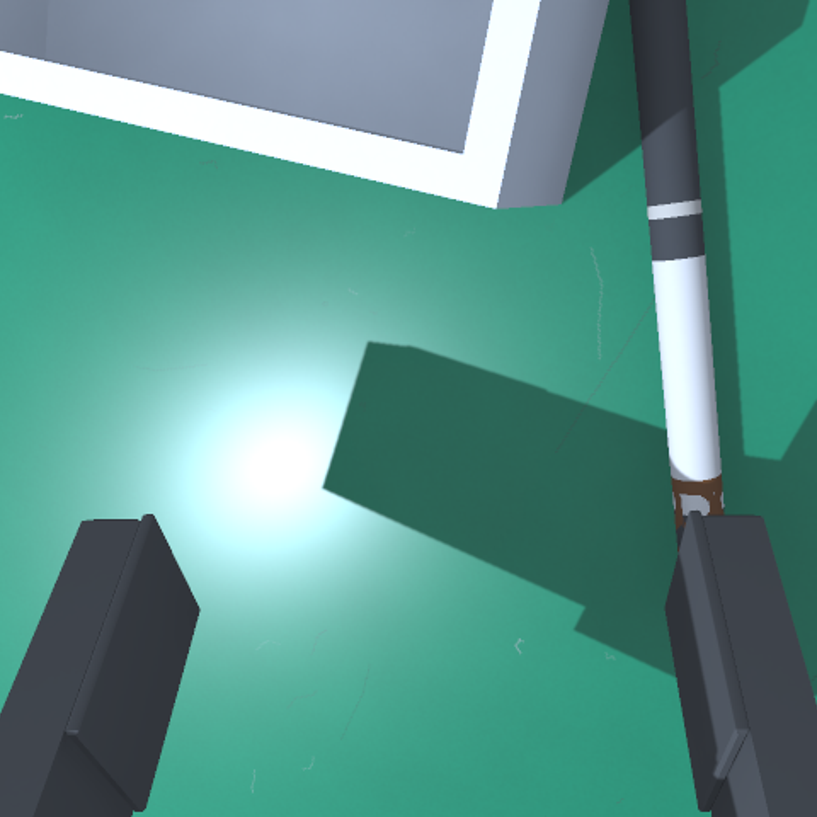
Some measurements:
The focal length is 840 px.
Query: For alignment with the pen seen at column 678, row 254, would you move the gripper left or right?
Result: The lateral correction needed for the pen seen at column 678, row 254 is to the right.
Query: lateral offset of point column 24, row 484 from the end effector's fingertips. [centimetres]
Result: The left/right displacement of point column 24, row 484 relative to the tool tip is 8 cm to the left.
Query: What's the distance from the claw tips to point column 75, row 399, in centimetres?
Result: The distance from the fingertips to point column 75, row 399 is 8 cm.
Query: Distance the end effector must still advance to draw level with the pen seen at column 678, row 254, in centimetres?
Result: In the pointing direction, the distance still to close between the jaws and the pen seen at column 678, row 254 is 3 cm.
